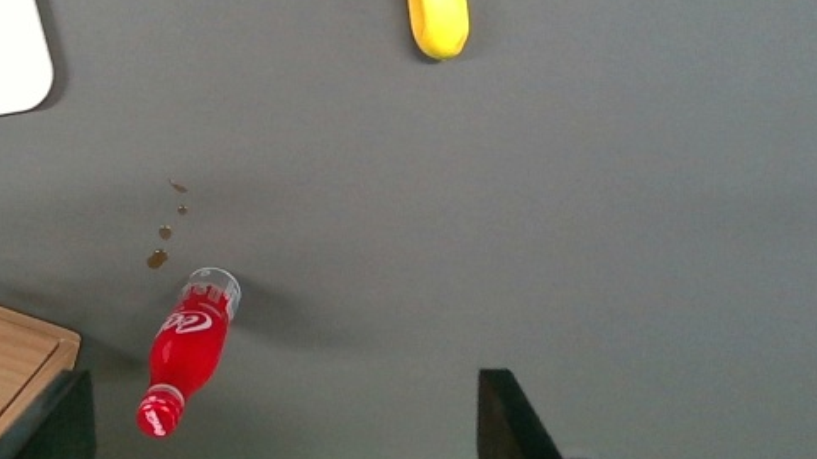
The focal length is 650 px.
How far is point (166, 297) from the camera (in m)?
0.613
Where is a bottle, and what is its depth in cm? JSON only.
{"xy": [188, 342], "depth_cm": 48.9}
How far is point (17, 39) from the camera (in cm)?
54.8
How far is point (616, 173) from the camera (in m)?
0.569
